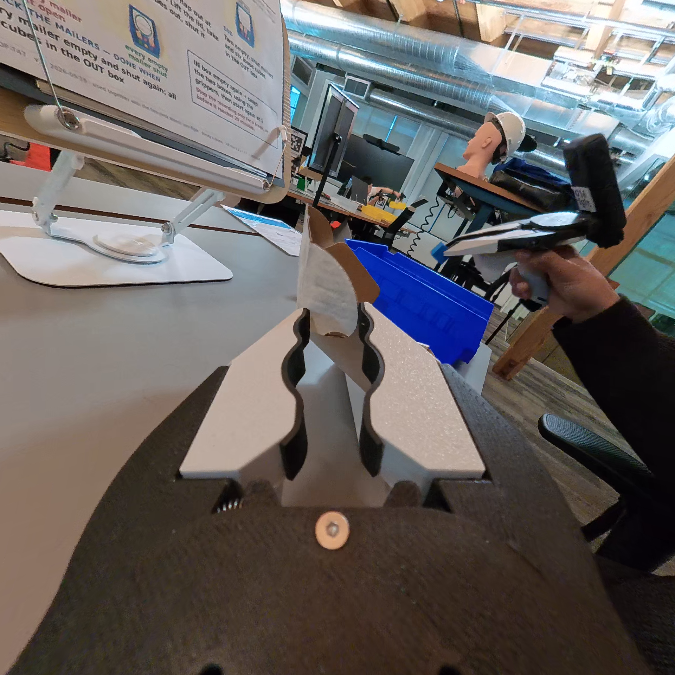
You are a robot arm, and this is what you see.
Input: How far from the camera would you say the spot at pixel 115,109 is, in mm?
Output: Relative to the camera, the spot at pixel 115,109 sits at a depth of 219 mm.
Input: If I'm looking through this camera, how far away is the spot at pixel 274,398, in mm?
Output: In camera coordinates, the spot at pixel 274,398 has a depth of 82 mm.
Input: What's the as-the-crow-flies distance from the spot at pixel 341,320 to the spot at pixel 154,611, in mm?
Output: Straight-line distance, the spot at pixel 341,320 to the spot at pixel 154,611: 113 mm.
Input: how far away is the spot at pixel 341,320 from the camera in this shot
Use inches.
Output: From where the picture was taken, the spot at pixel 341,320 is about 5.5 in away.
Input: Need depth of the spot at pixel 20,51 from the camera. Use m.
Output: From the lens, the spot at pixel 20,51 is about 0.175 m away.
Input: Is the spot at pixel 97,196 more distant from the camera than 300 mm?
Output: Yes
